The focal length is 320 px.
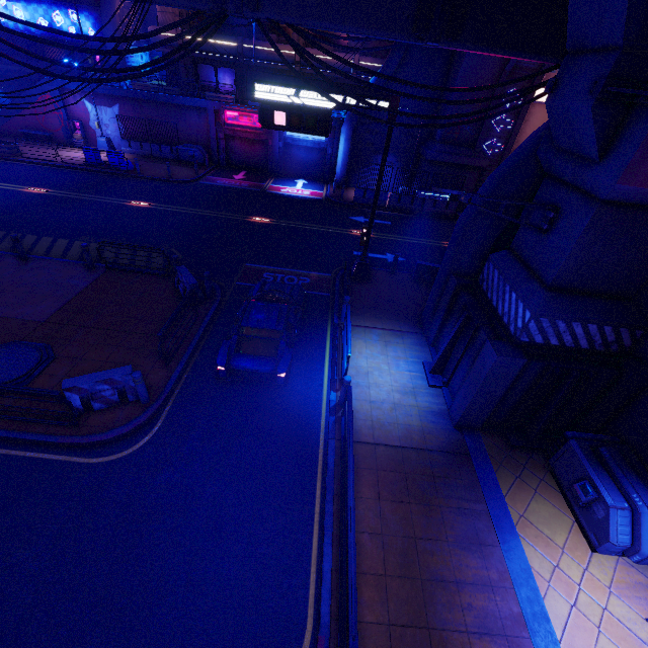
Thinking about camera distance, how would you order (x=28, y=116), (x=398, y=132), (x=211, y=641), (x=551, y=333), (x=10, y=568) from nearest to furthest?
(x=211, y=641), (x=10, y=568), (x=551, y=333), (x=398, y=132), (x=28, y=116)

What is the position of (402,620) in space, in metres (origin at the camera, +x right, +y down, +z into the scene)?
(1.39, 5.24, 5.73)

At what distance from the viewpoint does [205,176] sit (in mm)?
26062

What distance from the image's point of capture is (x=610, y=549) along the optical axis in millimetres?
6535

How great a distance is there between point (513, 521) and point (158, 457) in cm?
832

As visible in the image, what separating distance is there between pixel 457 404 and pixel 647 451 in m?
4.20

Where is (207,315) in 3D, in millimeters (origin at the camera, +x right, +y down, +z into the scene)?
(-4275, -315, 11844)

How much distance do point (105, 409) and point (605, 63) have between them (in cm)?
1250

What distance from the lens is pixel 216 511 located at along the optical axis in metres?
6.93

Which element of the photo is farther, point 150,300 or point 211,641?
point 150,300

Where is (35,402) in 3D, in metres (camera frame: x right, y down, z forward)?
(-7.36, 2.00, 8.27)

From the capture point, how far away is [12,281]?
12.1 metres

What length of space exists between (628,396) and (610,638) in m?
5.04

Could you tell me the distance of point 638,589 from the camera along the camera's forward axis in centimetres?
652

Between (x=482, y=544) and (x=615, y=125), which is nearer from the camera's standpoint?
(x=615, y=125)

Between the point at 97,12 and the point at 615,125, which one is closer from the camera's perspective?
the point at 615,125

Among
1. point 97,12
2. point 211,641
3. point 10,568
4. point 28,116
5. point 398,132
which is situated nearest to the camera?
point 211,641

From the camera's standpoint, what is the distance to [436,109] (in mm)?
24203

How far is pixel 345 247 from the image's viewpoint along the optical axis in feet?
60.3

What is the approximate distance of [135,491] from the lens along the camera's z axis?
7066mm

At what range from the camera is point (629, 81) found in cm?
530

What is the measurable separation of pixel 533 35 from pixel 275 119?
791cm

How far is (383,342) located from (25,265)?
47.6ft
